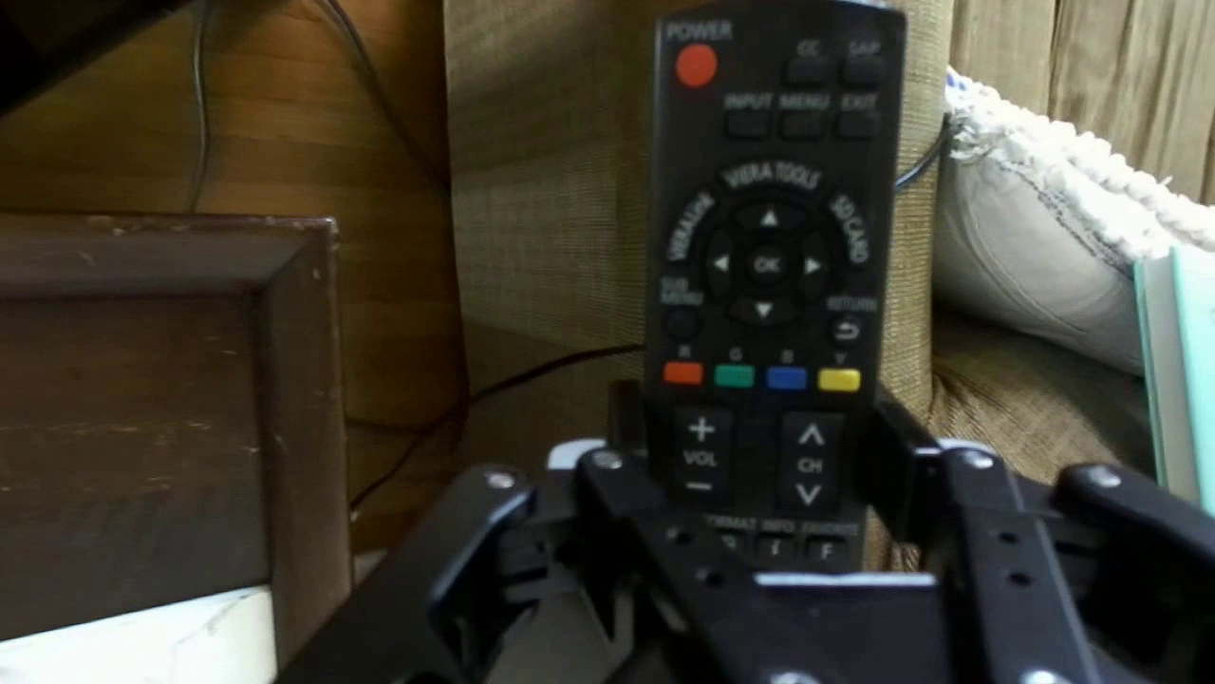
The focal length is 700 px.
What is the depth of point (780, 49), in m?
0.134
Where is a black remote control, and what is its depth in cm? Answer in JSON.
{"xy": [778, 69], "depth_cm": 13.4}
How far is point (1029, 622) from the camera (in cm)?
7.7
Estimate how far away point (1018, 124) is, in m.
0.470
